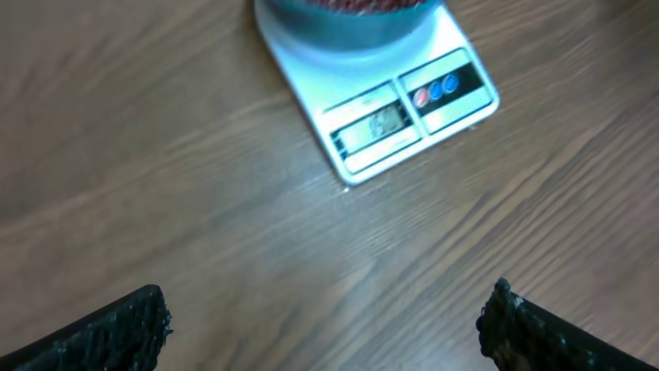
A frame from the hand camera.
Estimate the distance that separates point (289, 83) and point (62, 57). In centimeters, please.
20.0 cm
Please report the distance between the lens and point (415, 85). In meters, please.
0.275 m
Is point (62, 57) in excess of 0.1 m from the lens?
Yes
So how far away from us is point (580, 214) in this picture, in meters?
0.279 m
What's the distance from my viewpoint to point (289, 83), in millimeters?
273 mm
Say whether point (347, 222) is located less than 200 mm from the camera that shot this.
No
